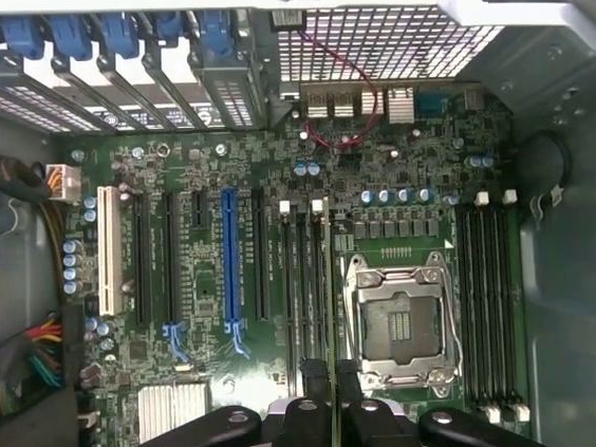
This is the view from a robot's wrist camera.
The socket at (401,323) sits 11.4 in from the camera.
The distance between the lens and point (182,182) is 11.6 in.
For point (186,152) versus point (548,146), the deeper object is point (186,152).
